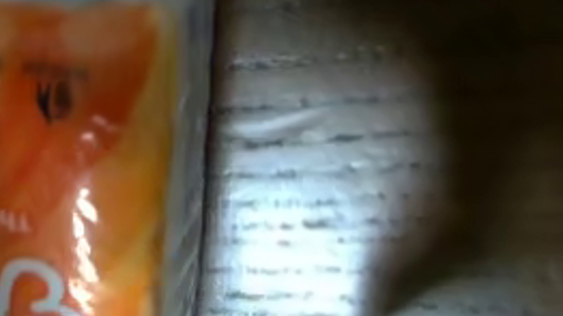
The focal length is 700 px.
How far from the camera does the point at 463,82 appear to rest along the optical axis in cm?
8.9

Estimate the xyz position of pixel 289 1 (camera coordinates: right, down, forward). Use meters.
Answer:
(0.000, -0.019, 0.086)

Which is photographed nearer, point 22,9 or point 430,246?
point 22,9

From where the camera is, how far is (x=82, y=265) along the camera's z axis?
0.239 ft

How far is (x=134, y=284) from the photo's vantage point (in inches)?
2.97

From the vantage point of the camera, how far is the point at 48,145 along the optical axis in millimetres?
67

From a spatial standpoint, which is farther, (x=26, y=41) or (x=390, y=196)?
(x=390, y=196)

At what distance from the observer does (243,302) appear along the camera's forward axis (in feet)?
0.352

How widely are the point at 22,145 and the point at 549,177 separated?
0.206ft

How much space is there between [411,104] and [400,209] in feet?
0.049

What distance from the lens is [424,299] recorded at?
103 mm

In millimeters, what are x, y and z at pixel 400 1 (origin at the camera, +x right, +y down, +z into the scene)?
(13, -18, 85)

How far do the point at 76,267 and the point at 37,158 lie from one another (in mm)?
13

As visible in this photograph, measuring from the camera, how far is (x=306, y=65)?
9.0cm

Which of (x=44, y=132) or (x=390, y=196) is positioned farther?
(x=390, y=196)

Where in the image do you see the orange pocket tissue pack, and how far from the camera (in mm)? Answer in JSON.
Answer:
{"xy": [5, 209], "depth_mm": 71}

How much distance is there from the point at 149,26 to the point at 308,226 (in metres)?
0.044

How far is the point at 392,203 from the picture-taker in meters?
0.097
